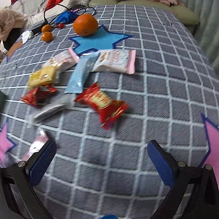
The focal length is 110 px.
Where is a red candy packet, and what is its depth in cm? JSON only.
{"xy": [103, 104], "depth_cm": 13.4}
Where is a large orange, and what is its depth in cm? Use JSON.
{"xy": [85, 25], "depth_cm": 20.1}
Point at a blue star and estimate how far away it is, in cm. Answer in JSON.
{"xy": [98, 39], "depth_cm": 23.1}
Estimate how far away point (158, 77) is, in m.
0.170
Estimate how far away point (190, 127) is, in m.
0.131
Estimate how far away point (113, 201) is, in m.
0.110
